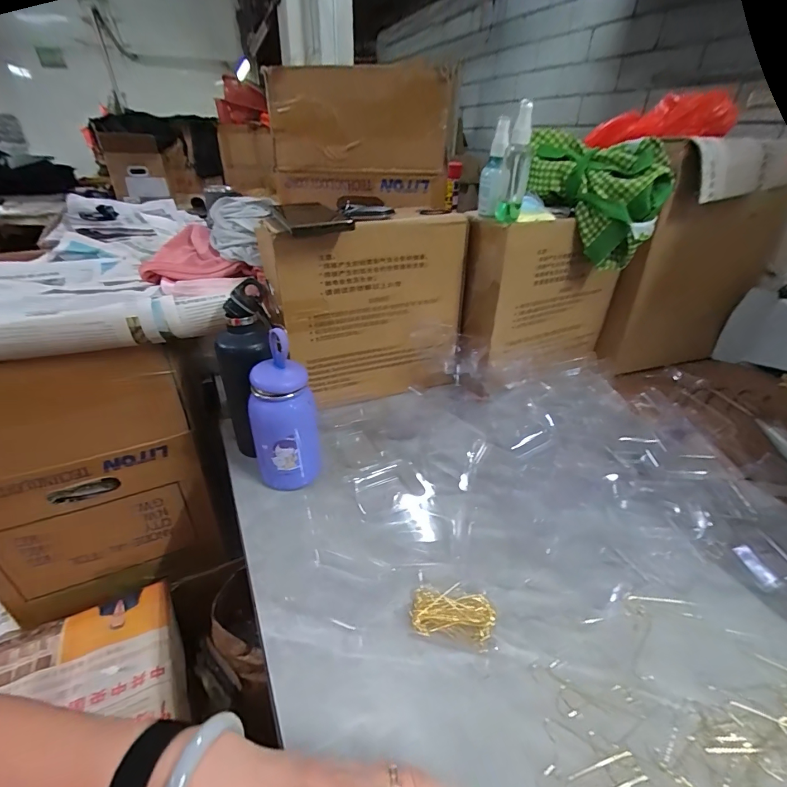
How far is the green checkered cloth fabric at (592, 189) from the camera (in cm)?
60.0
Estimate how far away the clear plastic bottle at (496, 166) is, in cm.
56.8
